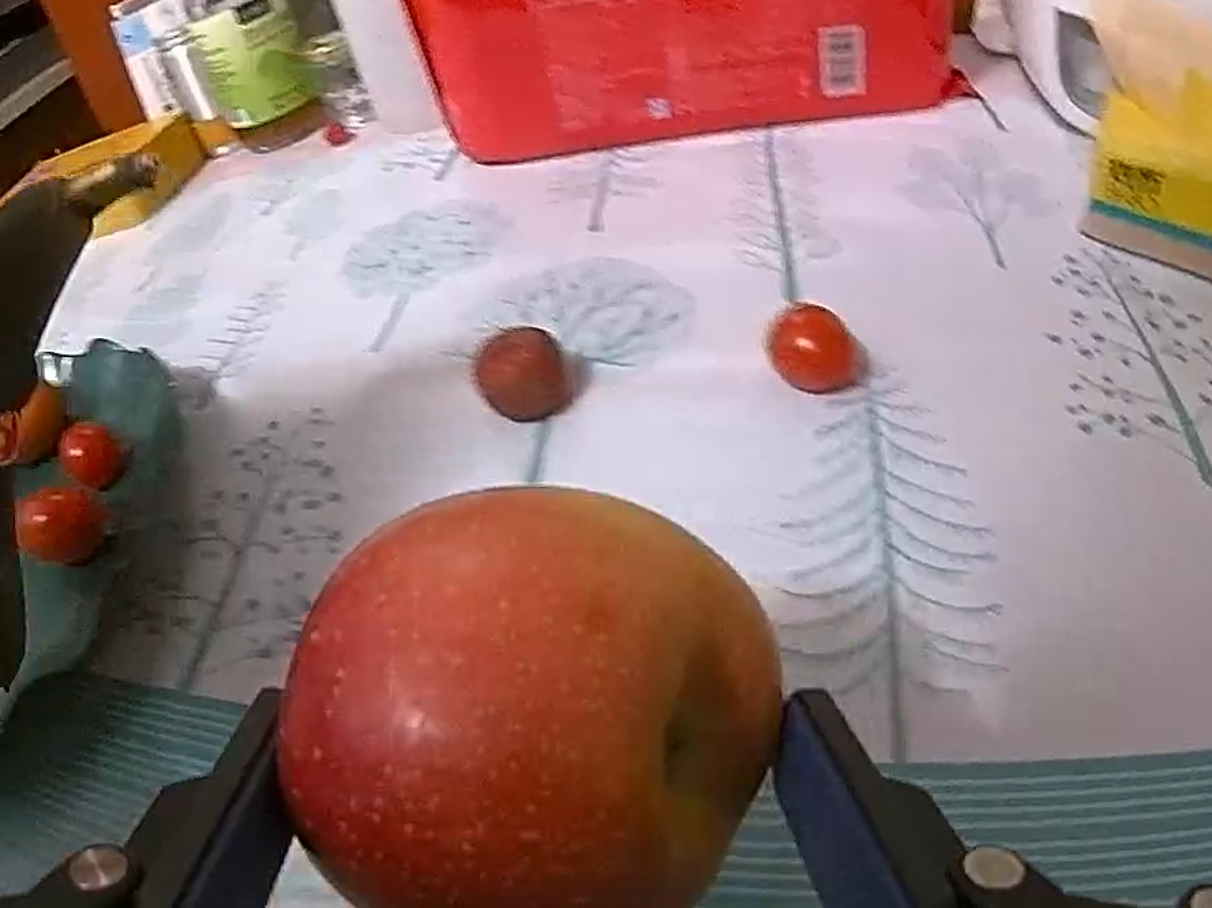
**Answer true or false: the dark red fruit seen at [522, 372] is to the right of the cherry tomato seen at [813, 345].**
false

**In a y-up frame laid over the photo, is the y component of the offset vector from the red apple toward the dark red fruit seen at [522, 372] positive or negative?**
positive

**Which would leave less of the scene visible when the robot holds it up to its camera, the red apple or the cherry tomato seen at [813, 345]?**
the red apple

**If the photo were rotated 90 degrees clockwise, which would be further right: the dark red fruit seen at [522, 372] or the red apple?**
the dark red fruit

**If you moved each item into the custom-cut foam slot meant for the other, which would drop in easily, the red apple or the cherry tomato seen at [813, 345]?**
the cherry tomato

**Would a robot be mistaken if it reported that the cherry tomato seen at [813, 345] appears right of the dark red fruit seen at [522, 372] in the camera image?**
no

